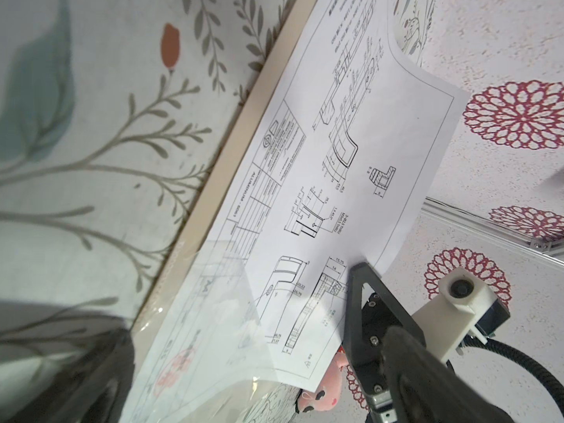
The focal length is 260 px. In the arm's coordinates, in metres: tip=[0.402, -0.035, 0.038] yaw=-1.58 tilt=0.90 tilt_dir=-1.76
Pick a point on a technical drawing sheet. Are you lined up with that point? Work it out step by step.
Technical drawing sheet: pixel (326, 194)
Going straight down, the gripper lands at: (188, 284)
Offset right in the image: about 0.118 m
Offset up in the image: about -0.015 m (measured in the arm's xy plane; from this camera angle, the point appears above the landing spot)
Image right, in the arm's axes = (cos(yaw), sin(yaw)) = (cos(-1.58), sin(-1.58)) = (-0.009, -1.000)
Image up, in the arm's axes = (-sin(yaw), cos(yaw)) = (1.000, -0.009)
Move = offset right * image right + offset up * image up = 0.118 * (-0.009, -1.000) + (-0.015) * (1.000, -0.009) = (-0.016, -0.118) m
Target = tip + move = (0.402, -0.035) + (-0.016, -0.118) = (0.386, -0.153) m
Distance to move = sqrt((-0.016)^2 + (-0.118)^2) = 0.119 m
Lined up (within 0.02 m)? 0.119 >= 0.02, so no
